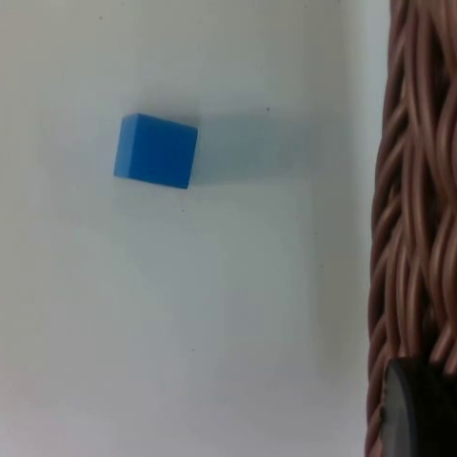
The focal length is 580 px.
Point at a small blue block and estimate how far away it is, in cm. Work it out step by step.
Location: (157, 150)
Edges: (118, 142), (193, 157)
Span in the image = √((193 − 118)² + (157 − 142)²) = 76 px
Real span ≈ 3.7 cm
Distance = focal length × real span / span in the image = 580 × 3.7 / 76 = 28.2 cm
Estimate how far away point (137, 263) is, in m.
0.292
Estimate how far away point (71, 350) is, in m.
0.283
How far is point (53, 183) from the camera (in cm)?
27.4
